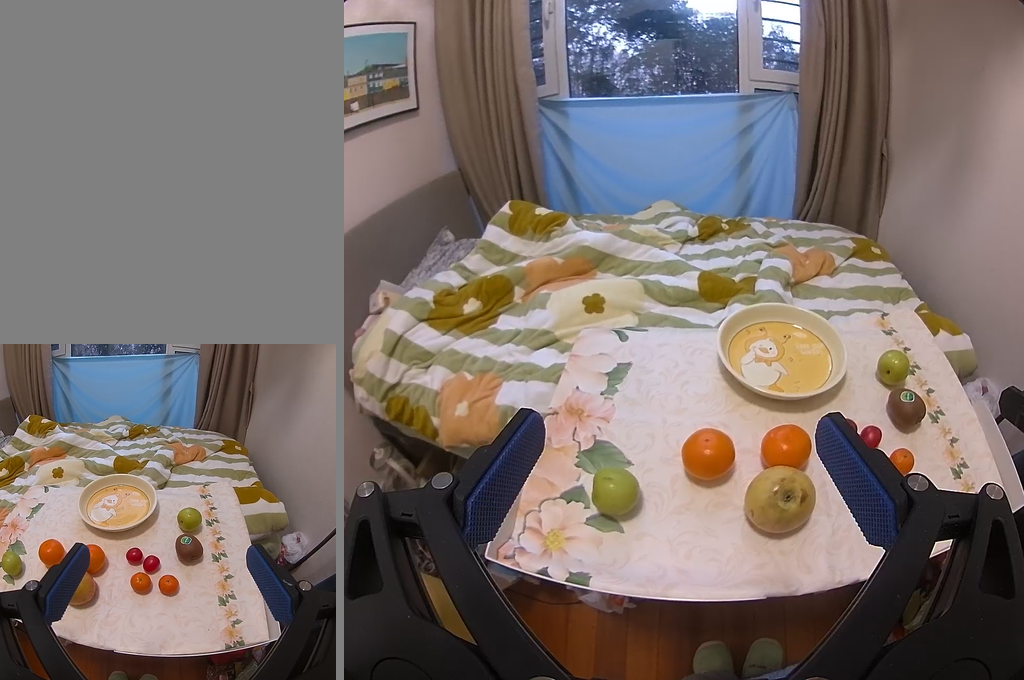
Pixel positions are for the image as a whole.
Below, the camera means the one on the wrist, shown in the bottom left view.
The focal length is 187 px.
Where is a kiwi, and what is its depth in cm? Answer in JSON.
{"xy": [189, 548], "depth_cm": 34.6}
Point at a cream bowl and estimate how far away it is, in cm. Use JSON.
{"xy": [117, 505], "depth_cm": 46.7}
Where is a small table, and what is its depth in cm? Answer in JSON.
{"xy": [273, 631], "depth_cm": 23.3}
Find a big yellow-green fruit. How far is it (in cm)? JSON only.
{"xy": [83, 589], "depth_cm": 25.7}
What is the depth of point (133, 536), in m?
0.404
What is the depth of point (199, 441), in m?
1.197
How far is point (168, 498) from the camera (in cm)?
50.9
